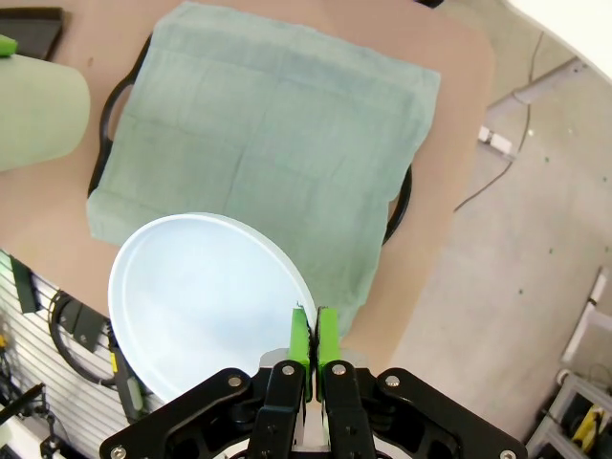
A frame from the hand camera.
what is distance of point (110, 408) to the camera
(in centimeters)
Estimated at 61.8 centimeters.
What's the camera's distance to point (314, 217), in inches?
16.7 inches from the camera.
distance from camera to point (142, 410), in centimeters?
58.0 centimeters from the camera.
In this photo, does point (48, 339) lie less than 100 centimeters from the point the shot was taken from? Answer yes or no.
yes
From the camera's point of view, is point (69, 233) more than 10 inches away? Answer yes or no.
yes
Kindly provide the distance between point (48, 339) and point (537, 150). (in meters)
Around 1.874 meters.
